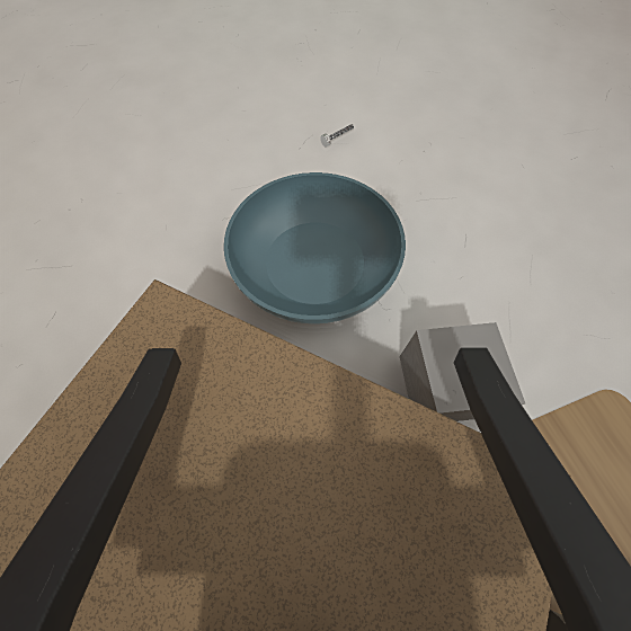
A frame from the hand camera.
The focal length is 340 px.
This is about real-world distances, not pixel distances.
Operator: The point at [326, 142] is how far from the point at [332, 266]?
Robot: 121mm
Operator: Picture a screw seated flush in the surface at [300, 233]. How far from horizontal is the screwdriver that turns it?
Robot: 90°
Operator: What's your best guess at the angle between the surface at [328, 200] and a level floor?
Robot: 45°
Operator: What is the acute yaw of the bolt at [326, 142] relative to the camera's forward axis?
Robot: 54°
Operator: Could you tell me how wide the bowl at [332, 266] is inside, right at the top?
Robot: 108mm
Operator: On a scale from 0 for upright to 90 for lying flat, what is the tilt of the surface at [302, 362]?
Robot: 90°
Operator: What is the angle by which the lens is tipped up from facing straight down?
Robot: 26°
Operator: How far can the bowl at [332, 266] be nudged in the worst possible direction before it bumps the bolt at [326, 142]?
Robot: 62mm
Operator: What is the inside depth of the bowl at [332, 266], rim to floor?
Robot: 25mm
